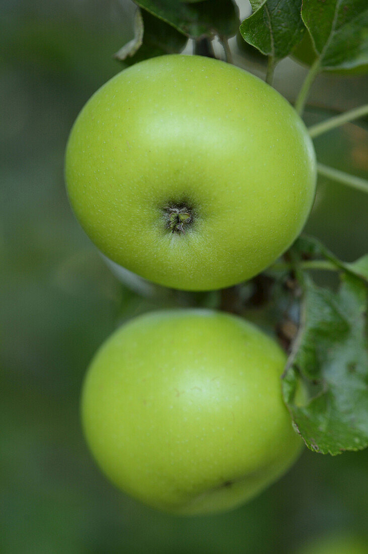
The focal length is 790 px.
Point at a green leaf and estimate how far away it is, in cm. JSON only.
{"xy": [331, 369], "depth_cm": 25.9}
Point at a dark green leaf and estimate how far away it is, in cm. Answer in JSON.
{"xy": [151, 40], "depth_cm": 24.5}
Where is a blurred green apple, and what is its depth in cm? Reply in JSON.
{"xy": [189, 171], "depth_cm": 21.1}
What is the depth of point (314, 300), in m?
0.27
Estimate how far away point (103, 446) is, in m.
0.26
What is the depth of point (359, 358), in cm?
26.0
